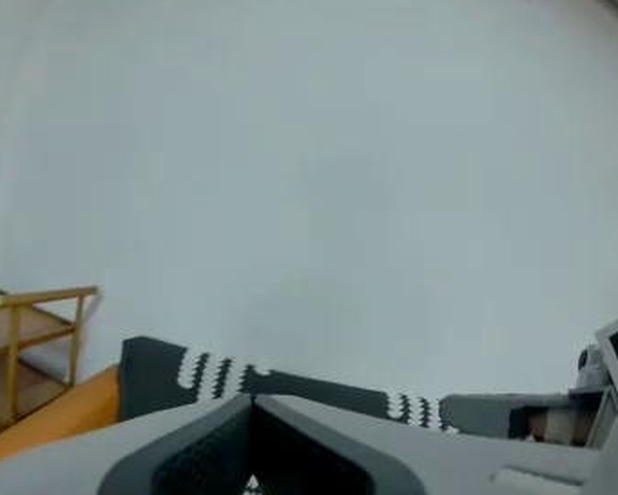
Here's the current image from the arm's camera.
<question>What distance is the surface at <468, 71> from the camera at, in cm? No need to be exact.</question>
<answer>64 cm</answer>
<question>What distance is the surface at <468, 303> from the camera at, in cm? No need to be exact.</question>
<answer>62 cm</answer>
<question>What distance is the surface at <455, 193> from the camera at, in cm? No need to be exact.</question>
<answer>62 cm</answer>
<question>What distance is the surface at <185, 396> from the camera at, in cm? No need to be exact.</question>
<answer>57 cm</answer>
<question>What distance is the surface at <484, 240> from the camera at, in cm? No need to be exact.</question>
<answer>63 cm</answer>
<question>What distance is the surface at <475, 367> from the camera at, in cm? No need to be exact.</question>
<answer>62 cm</answer>
